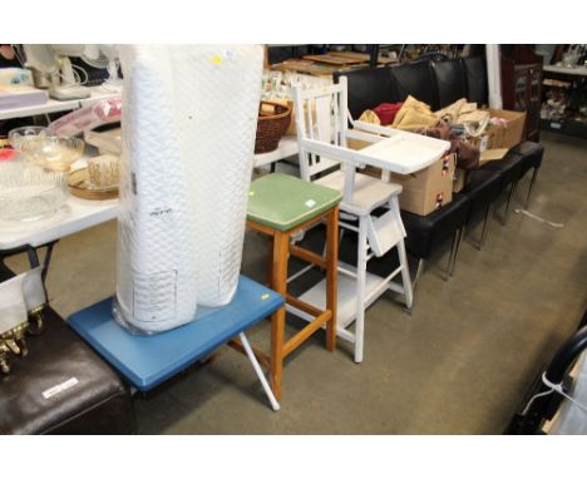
[request] Give me the depth of the cardboard box at (427, 187).
[reply] approximately 2.77 m
[request] The white plastic tray at (401, 149) is how far from the camera?
[reply] approximately 2.41 m
[request] camera to the glass bowl at (53, 151) distance pls
[reply] approximately 2.03 m
